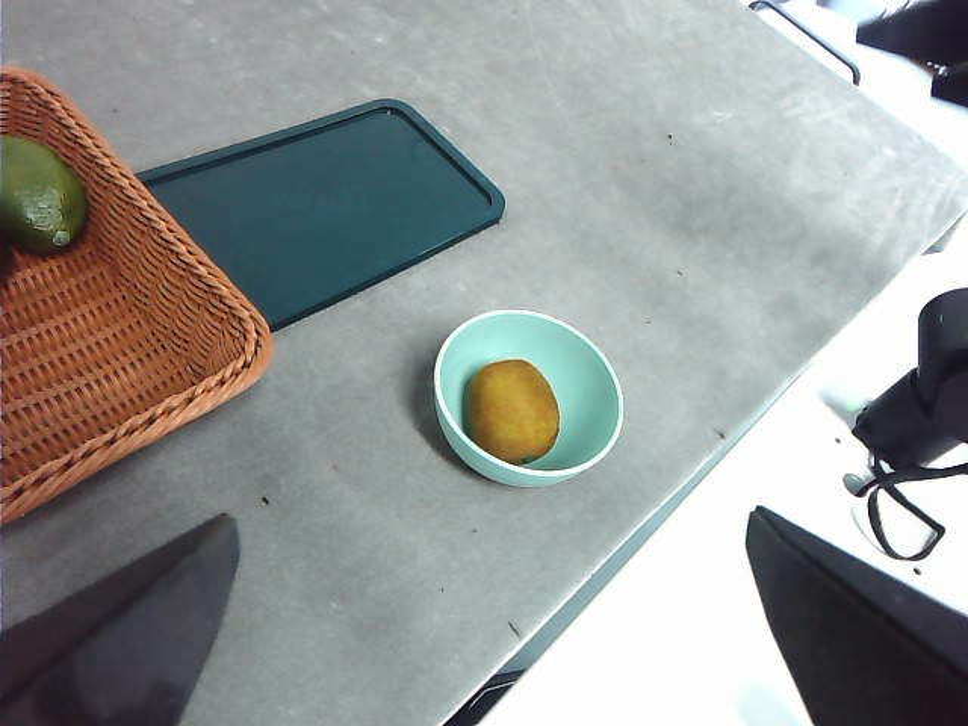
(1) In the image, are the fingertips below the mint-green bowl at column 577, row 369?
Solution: yes
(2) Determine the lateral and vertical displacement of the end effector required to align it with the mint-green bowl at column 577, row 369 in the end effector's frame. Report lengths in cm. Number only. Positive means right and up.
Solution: (5.4, -9.3)
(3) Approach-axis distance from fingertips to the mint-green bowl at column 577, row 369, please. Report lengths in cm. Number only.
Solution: 32.4
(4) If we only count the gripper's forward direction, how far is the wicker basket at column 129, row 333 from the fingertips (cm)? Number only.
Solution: 29.5
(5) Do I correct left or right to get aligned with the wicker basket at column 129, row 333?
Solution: left
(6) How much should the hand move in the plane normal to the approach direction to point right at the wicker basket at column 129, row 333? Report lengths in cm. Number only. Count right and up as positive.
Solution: (-22.4, -5.9)
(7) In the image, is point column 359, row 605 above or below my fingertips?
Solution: below
